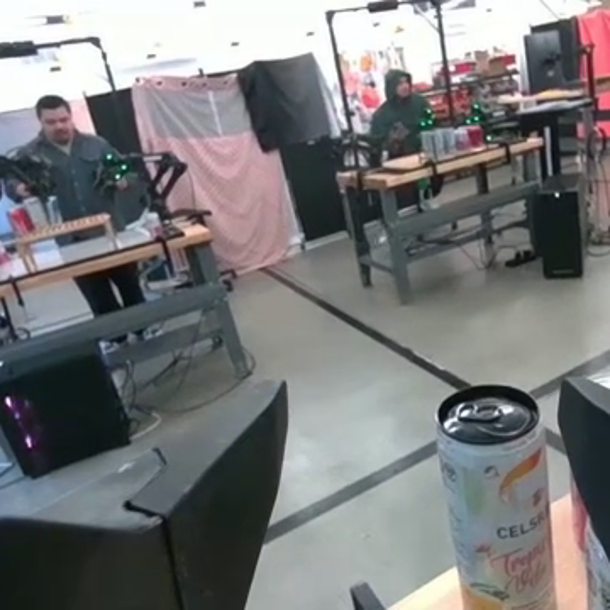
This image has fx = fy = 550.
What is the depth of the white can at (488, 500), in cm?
28.9
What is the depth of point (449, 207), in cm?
357.7
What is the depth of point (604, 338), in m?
2.729
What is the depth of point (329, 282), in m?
4.435
